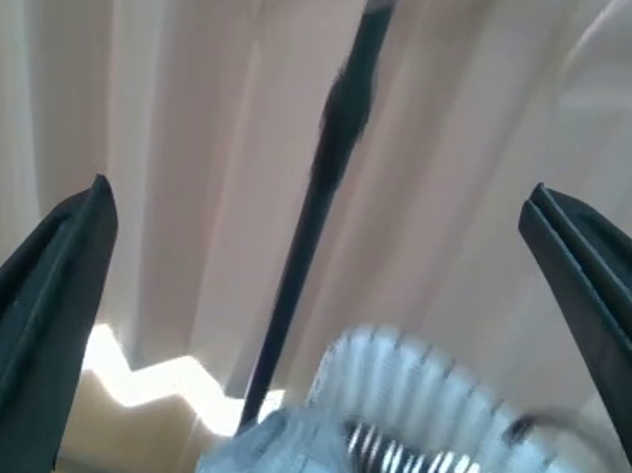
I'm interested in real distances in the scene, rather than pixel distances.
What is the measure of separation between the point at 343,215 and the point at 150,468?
506 mm

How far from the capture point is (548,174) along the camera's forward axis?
79.0cm

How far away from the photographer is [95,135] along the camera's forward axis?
0.777 metres

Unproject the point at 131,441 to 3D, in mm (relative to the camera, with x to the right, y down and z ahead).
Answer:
(-304, 339, 907)

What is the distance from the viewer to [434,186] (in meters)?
0.817

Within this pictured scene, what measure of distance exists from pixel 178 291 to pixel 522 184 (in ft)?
1.910

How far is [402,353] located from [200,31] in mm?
480

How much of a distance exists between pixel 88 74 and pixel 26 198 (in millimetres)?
276

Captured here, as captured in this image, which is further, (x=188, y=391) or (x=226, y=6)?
(x=188, y=391)

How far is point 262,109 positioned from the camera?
2.451 feet

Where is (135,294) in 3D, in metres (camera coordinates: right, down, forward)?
(-0.321, 0.105, 0.979)

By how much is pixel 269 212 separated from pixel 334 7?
1.061ft

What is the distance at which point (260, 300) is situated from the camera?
96.6cm

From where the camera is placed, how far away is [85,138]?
2.555ft

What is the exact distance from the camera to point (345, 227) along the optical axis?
87.1 centimetres

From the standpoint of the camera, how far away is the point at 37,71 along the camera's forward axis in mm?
726

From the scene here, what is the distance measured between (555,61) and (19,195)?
2.666 feet

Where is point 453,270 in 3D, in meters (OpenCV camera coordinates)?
(0.218, 0.055, 0.901)

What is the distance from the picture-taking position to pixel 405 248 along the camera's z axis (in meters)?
0.890

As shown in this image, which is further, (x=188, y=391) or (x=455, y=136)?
(x=188, y=391)
